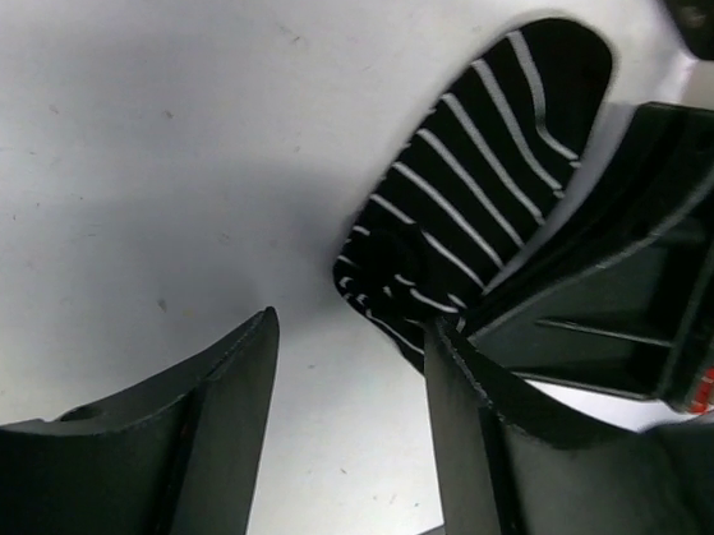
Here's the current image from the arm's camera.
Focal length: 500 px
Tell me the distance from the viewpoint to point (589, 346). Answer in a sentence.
It's about 18.5 cm away.

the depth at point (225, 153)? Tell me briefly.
Roughly 12.6 cm from the viewpoint.

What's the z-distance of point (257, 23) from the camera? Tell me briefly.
Roughly 11.5 cm.

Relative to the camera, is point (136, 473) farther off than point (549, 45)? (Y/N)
N

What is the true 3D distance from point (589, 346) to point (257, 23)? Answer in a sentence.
It comes to 15.6 cm.

